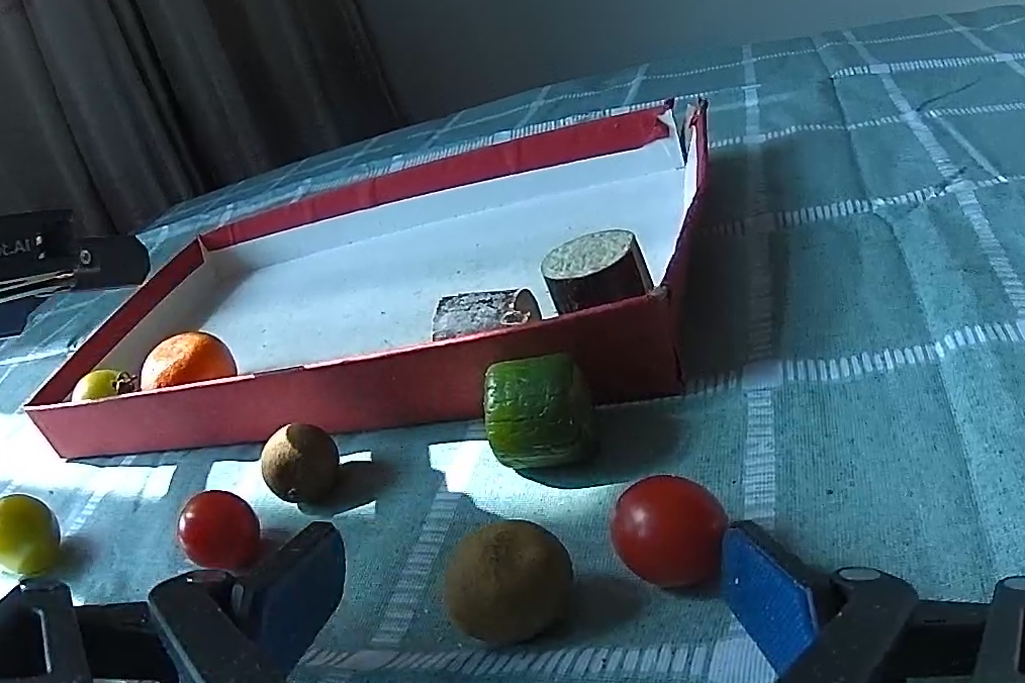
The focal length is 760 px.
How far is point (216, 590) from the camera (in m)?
0.093
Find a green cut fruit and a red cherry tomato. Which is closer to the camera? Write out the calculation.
Green cut fruit: at (539, 403), depth ≈ 20.2 cm
Red cherry tomato: at (668, 526), depth ≈ 15.8 cm
Depths: 15.8 < 20.2
Answer: red cherry tomato
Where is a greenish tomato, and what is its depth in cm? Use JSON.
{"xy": [22, 530], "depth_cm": 24.2}
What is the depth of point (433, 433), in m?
0.249
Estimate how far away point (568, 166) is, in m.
0.381
